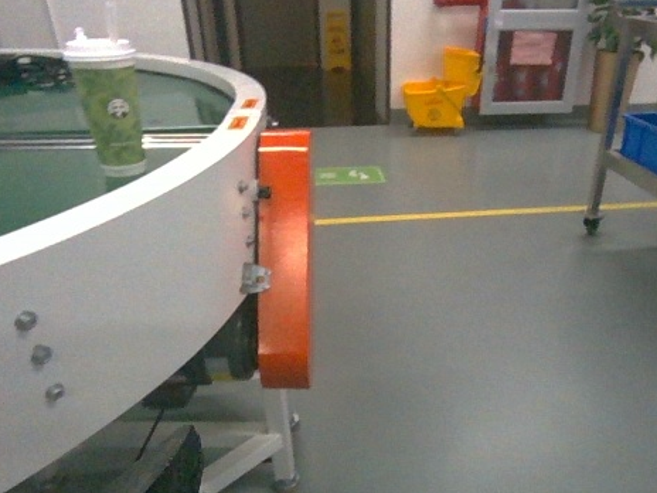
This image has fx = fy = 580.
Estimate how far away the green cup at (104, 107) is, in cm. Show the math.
Real size ≈ 18.2 cm
Endpoints: (98, 38), (111, 175)
Apparent size = √((111 − 98)² + (175 − 38)²) = 138 px
Distance from the camera = focal length × real size ÷ apparent size = 580 × 18.2 ÷ 138 = 76.5 cm
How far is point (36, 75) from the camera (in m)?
1.428
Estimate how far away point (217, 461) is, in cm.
120.0
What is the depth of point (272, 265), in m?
0.945
